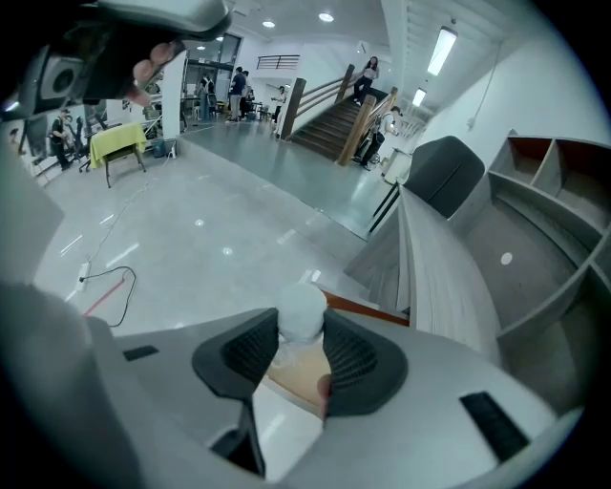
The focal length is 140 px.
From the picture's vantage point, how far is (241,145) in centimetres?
166.6

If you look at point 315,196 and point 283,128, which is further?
point 283,128

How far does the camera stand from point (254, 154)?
1532mm

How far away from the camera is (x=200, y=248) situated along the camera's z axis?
83.6cm

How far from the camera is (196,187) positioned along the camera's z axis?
1223mm

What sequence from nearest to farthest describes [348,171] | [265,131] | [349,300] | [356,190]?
[349,300]
[356,190]
[348,171]
[265,131]

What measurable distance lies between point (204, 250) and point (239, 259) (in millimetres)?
243

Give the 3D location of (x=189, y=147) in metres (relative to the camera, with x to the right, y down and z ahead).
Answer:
(-1.570, -1.277, 1.431)

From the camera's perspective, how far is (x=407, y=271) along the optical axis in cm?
27.6

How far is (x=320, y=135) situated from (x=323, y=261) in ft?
9.224

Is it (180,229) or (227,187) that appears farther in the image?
(227,187)

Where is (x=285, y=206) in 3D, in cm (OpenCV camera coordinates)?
(-15.8, -28.6, 115.9)

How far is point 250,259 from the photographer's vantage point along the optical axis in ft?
2.991

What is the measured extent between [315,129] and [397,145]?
2.669 metres

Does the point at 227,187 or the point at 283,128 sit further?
the point at 283,128

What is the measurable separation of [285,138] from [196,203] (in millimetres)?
2356

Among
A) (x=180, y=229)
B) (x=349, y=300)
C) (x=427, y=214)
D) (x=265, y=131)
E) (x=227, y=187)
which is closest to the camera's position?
(x=349, y=300)

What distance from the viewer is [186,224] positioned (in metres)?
0.912

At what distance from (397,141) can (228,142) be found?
4.483 meters

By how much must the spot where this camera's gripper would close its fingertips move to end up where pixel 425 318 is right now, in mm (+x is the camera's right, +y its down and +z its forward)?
(150, 39, 23)

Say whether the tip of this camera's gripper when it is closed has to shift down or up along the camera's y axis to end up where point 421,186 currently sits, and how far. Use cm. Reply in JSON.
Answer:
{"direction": "up", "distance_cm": 36.4}

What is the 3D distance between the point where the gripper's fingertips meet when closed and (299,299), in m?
0.008

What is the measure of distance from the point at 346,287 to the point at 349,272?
11.6 centimetres

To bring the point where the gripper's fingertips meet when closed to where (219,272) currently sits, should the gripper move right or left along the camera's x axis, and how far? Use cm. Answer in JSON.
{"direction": "left", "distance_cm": 50.8}

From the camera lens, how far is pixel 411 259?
0.704ft

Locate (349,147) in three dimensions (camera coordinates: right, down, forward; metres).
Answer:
(0.764, -1.609, 2.152)

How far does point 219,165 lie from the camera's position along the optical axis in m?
1.311
